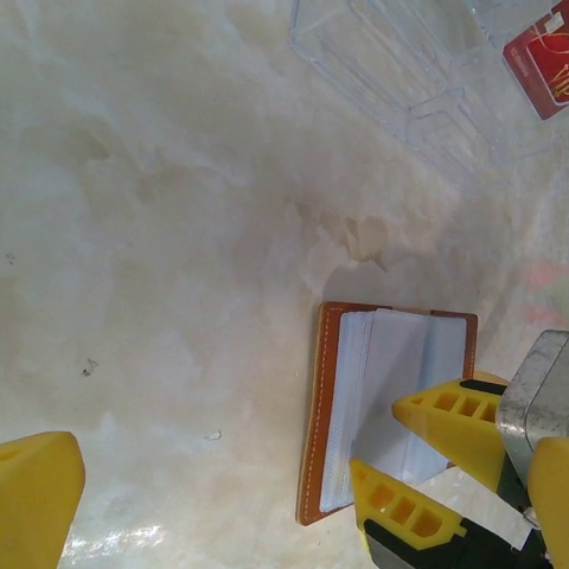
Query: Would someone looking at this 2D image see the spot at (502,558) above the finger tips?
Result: No.
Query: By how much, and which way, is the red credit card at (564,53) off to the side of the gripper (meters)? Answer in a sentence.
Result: The side offset from the fingertips to the red credit card at (564,53) works out to 0.149 meters to the right.
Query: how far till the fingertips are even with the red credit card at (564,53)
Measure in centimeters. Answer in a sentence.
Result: The remaining forward travel before the fingers are even with the red credit card at (564,53) is 22.9 centimeters.
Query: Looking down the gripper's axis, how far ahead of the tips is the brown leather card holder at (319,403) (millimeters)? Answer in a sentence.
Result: Looking down the gripper's axis, the fingertips are behind the brown leather card holder at (319,403) by 99 millimeters.
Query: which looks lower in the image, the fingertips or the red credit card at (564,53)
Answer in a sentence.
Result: In the image, the fingertips appear lower than the red credit card at (564,53).
